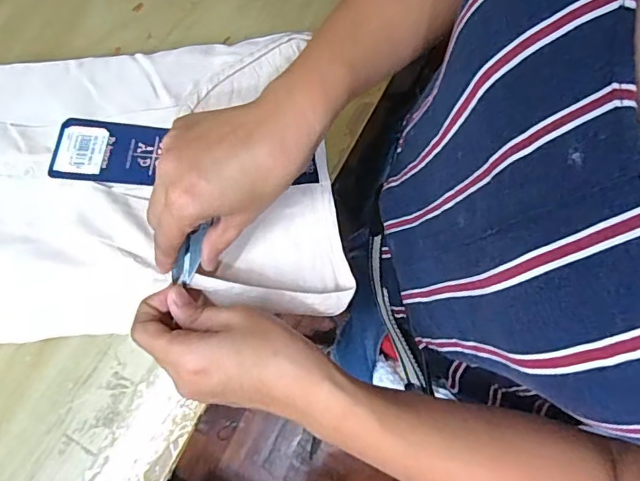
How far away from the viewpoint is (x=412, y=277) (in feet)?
1.12

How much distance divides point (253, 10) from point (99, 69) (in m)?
0.14

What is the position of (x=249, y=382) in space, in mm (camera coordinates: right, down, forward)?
(-38, 74, 277)

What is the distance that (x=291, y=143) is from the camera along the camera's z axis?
0.27m

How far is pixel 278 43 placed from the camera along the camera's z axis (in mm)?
373

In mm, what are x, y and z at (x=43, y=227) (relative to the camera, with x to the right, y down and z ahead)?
(-190, -10, 345)

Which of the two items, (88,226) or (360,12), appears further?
(88,226)

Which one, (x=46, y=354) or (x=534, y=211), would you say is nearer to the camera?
(x=534, y=211)

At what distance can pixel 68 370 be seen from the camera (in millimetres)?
367

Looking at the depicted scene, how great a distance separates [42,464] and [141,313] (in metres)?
0.15

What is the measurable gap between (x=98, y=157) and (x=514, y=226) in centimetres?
28.1

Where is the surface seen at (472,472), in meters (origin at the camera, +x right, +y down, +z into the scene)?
(0.080, 0.120, 0.281)

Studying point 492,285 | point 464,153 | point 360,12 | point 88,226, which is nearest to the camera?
point 492,285

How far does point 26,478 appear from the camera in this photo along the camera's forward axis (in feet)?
1.17

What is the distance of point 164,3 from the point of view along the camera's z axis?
415 mm

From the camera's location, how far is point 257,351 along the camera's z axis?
10.91 inches

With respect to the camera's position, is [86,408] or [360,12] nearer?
[360,12]

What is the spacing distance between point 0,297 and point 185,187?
0.585 ft

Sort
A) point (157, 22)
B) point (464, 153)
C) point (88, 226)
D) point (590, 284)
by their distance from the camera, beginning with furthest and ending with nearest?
point (157, 22)
point (88, 226)
point (464, 153)
point (590, 284)

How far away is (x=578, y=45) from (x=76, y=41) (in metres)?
0.39

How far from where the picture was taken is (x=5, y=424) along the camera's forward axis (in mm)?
360

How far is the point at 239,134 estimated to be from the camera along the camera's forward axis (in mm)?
266

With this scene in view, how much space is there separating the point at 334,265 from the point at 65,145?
8.24 inches
